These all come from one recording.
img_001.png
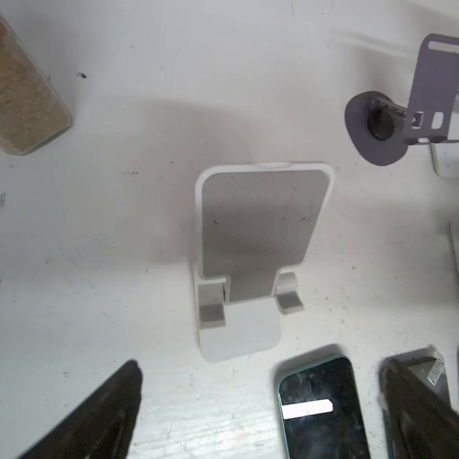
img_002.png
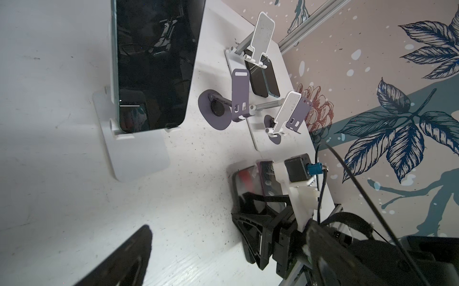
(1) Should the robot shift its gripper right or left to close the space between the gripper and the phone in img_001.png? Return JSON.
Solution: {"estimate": "right"}
